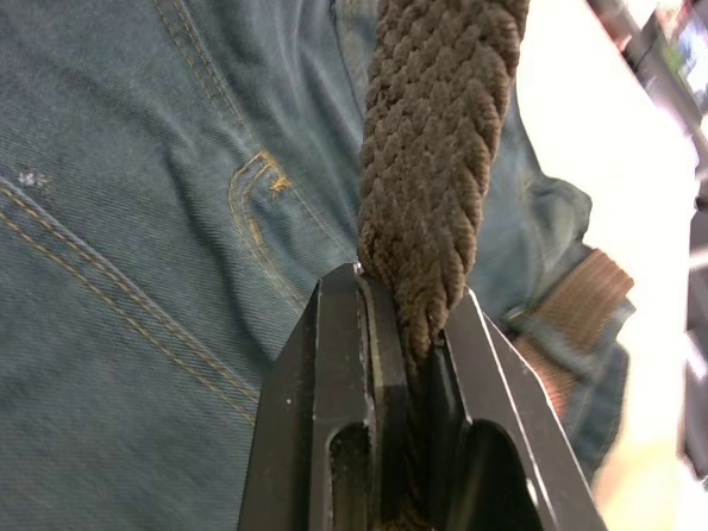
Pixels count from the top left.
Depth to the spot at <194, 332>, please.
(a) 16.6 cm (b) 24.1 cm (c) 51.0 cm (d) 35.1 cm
(a) 16.6 cm
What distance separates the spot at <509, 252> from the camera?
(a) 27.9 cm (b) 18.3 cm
(a) 27.9 cm
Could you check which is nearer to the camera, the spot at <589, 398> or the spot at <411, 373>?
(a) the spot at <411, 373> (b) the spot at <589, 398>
(a) the spot at <411, 373>
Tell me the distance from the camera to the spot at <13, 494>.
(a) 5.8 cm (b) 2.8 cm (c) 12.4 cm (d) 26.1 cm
(c) 12.4 cm
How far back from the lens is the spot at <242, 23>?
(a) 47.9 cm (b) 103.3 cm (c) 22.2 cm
(c) 22.2 cm
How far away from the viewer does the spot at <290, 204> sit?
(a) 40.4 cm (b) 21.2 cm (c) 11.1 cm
(b) 21.2 cm
